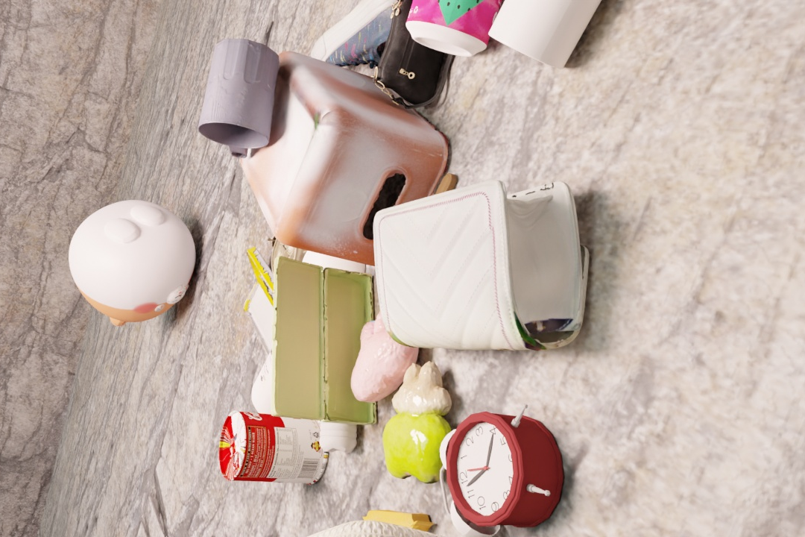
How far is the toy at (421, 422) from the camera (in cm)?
68.5
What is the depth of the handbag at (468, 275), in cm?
61.6
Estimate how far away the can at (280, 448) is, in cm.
88.1
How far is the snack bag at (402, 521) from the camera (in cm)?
70.1
